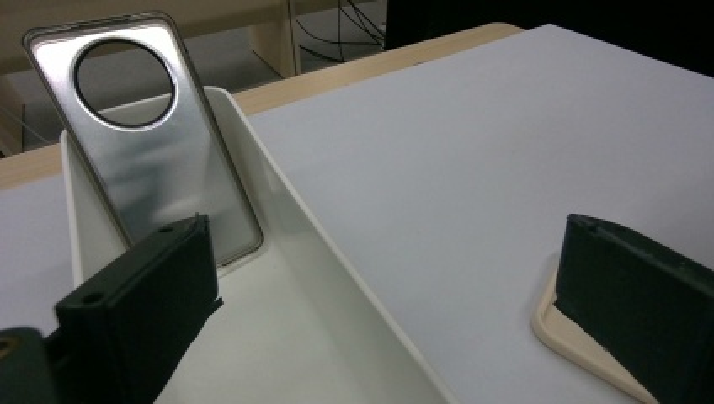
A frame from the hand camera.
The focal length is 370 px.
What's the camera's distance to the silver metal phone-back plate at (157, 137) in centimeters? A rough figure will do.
about 23 centimetres
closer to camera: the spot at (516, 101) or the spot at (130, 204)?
the spot at (130, 204)
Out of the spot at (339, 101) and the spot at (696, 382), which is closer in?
the spot at (696, 382)
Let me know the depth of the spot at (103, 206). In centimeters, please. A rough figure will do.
about 21 centimetres
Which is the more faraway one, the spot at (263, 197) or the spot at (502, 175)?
the spot at (502, 175)
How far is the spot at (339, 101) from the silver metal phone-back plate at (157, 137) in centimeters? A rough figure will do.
about 23 centimetres
